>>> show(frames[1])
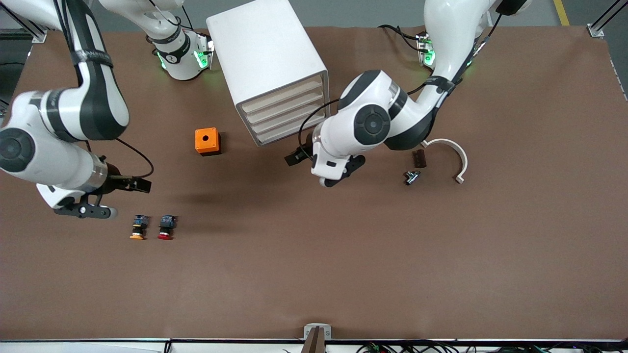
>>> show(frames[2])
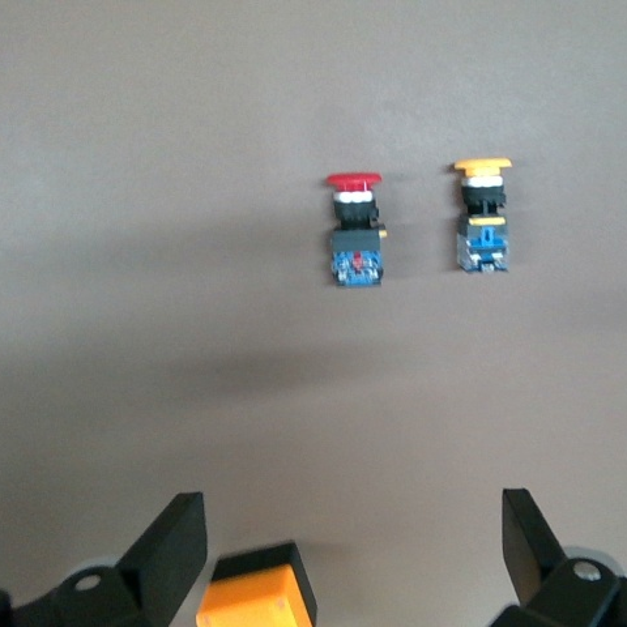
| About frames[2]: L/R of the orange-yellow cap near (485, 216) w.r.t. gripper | right |
